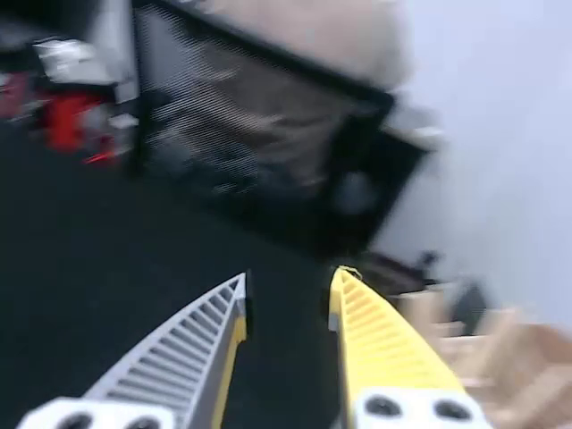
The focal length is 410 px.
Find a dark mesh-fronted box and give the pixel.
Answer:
(240, 133)

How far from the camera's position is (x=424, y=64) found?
137.1 centimetres

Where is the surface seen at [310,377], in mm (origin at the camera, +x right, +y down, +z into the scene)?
(32, 157, 380)

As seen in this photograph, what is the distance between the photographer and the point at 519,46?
1255 mm

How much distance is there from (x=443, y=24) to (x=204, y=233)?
1.219 metres

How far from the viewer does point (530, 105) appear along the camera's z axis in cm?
126.8

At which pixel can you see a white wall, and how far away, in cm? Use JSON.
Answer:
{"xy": [500, 133], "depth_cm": 132.3}

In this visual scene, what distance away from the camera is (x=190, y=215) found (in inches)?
19.75

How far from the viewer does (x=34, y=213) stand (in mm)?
416

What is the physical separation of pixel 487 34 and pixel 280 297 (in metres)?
1.249

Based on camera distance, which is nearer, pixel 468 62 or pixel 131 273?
pixel 131 273

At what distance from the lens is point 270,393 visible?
1.156 feet

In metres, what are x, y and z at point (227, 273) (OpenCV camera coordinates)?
(-0.054, 0.071, 0.447)

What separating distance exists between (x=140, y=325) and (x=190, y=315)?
0.284m

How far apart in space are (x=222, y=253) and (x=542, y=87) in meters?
1.237

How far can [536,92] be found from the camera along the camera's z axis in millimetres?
1251

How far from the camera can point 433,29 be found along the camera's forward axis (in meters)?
1.334

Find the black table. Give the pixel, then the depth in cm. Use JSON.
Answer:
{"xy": [108, 232], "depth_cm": 43.1}

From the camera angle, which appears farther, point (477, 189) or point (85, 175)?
point (477, 189)
